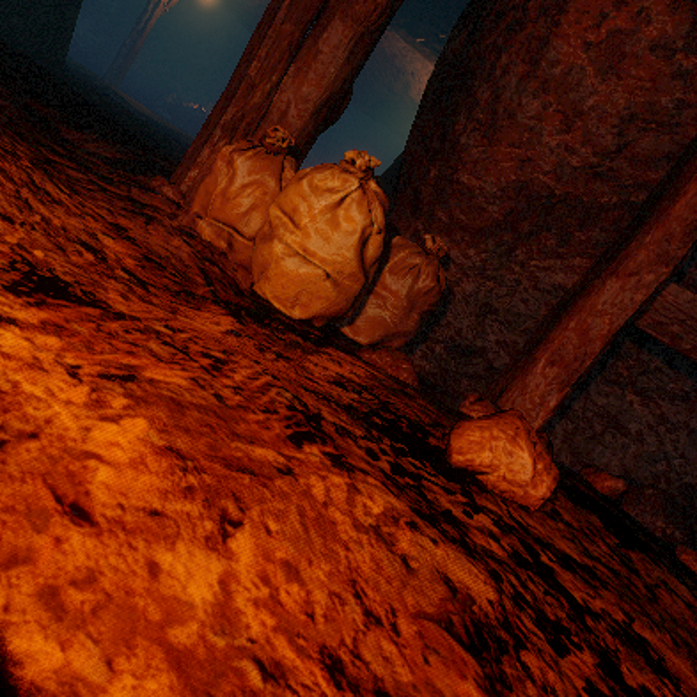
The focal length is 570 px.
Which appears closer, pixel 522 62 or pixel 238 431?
pixel 238 431

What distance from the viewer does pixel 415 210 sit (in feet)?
11.6

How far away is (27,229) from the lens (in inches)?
56.0

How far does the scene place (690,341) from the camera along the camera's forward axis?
2.72 meters

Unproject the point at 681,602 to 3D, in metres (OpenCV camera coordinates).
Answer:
(0.85, 0.65, 1.70)

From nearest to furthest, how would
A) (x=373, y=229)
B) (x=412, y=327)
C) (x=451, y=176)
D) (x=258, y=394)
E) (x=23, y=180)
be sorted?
(x=258, y=394)
(x=23, y=180)
(x=373, y=229)
(x=412, y=327)
(x=451, y=176)

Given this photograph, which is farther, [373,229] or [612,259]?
[612,259]

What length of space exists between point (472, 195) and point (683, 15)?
49.5 inches

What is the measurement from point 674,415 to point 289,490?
9.86ft

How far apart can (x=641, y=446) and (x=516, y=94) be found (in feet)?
6.60

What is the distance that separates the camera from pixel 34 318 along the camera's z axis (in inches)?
41.5

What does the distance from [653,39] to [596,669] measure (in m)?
2.93

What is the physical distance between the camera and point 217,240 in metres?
2.41

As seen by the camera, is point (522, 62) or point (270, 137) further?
point (522, 62)

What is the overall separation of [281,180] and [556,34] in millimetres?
1723

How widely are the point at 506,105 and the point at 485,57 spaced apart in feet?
1.02

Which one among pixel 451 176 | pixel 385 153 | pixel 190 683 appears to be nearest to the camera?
pixel 190 683

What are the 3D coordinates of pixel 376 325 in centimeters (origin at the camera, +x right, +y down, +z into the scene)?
(12, -12, 276)

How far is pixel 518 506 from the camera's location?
5.19ft

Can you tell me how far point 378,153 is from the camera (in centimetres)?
2878

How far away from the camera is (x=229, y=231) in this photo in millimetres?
2467

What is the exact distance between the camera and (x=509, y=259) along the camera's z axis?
11.5ft

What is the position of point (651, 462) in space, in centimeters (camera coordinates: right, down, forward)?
(158, 58, 336)
